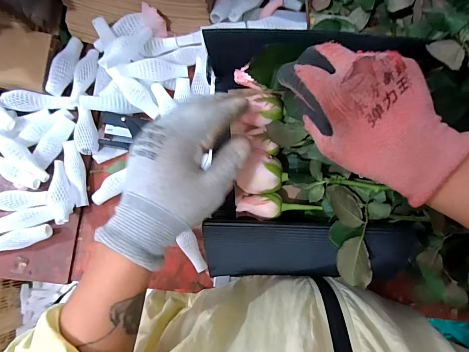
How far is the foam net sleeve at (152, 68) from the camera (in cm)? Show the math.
Edges: (117, 70), (187, 70)
True span ≈ 9.8 cm
Span in pixels = 187 − 117 = 70 px
Focal length ≈ 310 px
Depth = focal length × true span ÷ span in pixels = 310 × 9.8 ÷ 70 = 43.4 cm
